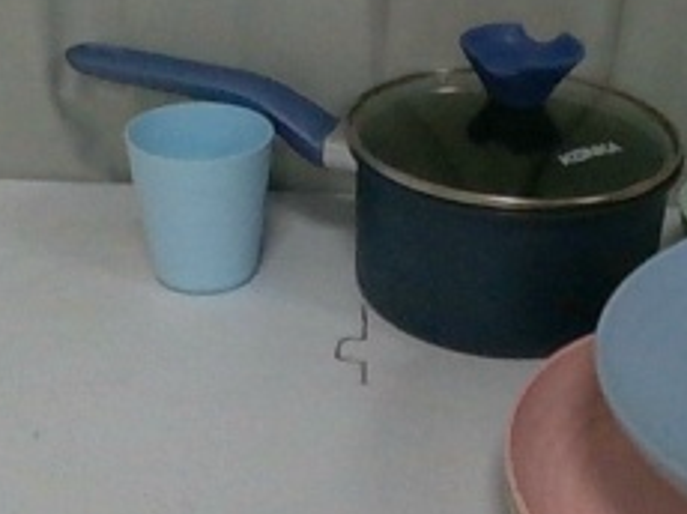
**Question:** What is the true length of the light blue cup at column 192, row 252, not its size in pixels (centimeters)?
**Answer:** about 10.2 centimeters

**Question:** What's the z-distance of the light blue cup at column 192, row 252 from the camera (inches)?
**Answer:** about 24.3 inches

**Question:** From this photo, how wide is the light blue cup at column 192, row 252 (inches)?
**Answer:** about 2.5 inches

